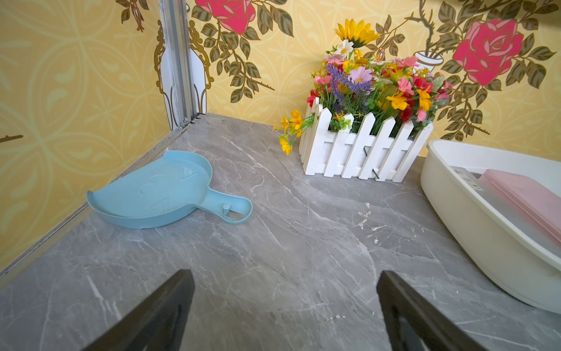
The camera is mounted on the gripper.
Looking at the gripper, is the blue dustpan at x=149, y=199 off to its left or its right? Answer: left
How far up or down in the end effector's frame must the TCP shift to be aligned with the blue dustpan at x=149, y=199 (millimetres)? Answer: 64 down
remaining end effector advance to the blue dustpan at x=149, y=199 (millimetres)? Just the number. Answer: 157
